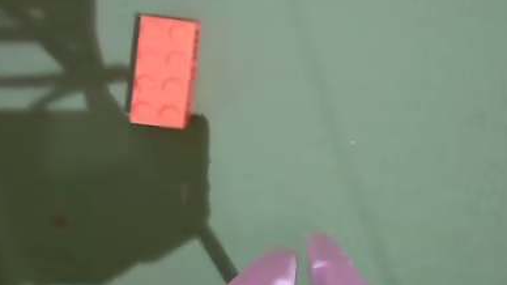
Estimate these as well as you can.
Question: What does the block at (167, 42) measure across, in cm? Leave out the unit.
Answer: 2.0

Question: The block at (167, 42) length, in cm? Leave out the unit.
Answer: 3.5

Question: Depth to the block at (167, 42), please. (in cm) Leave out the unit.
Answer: 14.9

